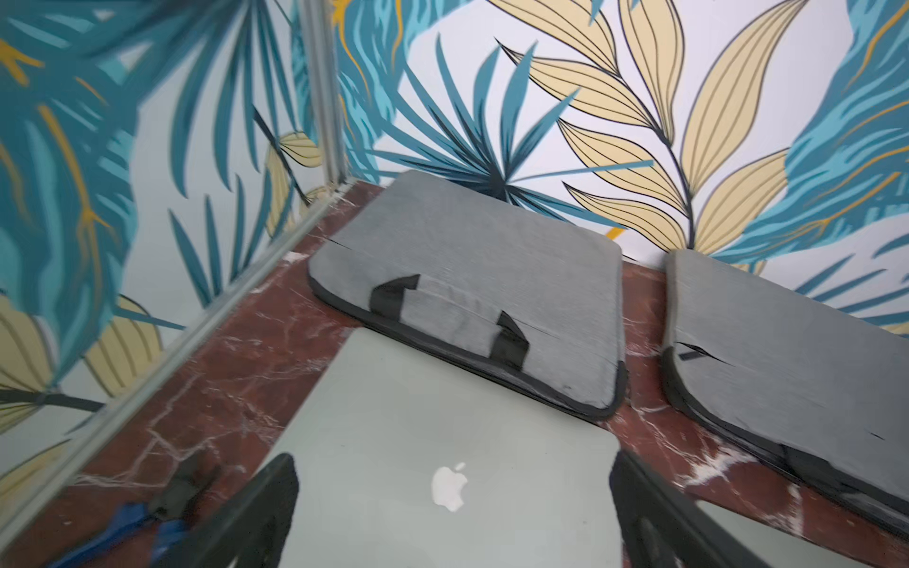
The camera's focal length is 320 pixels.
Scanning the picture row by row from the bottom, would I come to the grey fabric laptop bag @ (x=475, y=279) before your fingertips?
No.
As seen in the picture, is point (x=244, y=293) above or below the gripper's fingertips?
Point (x=244, y=293) appears above the gripper's fingertips in the picture.
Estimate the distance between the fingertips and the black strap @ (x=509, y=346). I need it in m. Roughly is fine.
0.26 meters in a straight line.
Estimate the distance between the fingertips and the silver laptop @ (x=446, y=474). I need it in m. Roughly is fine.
0.22 meters in a straight line.
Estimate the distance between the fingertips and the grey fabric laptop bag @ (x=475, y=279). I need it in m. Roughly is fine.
0.33 meters in a straight line.
